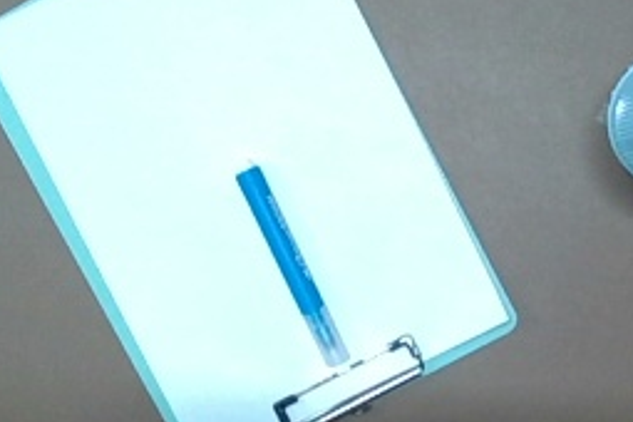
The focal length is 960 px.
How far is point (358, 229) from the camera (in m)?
0.580
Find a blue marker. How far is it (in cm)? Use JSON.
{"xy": [284, 249], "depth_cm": 56.9}
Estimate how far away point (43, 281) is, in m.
0.587
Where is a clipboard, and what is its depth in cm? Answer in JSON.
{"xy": [207, 53], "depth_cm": 57.1}
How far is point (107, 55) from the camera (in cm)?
57.2
